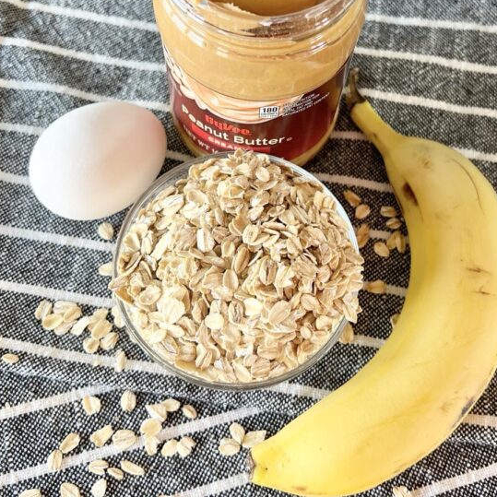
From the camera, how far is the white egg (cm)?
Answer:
Estimated at 50.9cm.
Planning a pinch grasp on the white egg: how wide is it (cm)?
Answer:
4.5cm, roughly.
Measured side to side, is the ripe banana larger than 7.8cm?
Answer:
no
